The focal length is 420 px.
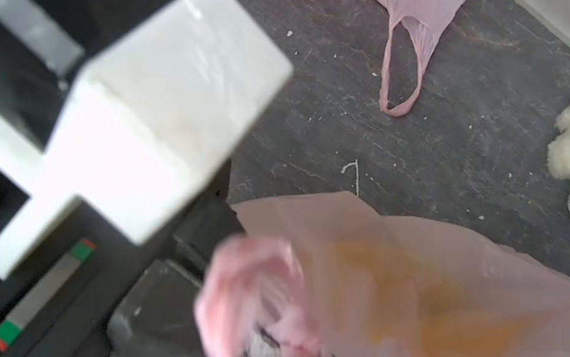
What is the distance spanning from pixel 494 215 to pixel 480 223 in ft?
0.068

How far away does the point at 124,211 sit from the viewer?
6.5 cm

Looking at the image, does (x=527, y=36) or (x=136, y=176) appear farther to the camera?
(x=527, y=36)

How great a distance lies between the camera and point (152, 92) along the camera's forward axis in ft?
0.181

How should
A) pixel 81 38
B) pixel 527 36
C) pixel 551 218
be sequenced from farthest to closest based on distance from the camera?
pixel 527 36
pixel 551 218
pixel 81 38

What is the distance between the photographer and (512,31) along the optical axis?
587 mm

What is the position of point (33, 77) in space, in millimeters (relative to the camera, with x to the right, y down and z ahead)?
(-32, -12, 55)

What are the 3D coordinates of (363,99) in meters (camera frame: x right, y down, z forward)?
(0.101, -0.094, 0.527)

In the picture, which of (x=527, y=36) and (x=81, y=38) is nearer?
(x=81, y=38)

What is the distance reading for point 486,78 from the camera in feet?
1.796

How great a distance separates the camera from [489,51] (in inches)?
22.38

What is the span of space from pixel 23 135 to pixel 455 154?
0.498 meters

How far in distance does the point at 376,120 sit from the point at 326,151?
0.255ft

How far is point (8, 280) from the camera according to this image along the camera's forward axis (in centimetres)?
10.6

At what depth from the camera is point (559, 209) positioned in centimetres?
47.2

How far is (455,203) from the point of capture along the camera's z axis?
0.471m

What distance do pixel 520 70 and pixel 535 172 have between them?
14.9 centimetres

